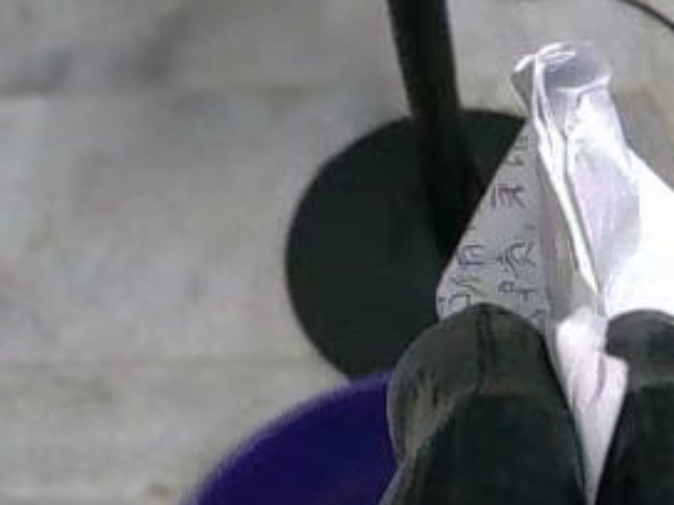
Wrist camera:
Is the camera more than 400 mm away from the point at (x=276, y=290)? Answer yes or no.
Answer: Yes.
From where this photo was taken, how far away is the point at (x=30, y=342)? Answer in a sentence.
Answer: Seen from the camera, the point at (x=30, y=342) lies at a depth of 84.7 cm.
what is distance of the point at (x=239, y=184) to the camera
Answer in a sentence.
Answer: From where the picture was taken, the point at (x=239, y=184) is about 89.0 cm away.
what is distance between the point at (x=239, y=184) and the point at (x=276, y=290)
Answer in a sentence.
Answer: The actual distance between the point at (x=239, y=184) and the point at (x=276, y=290) is close to 11.2 cm.
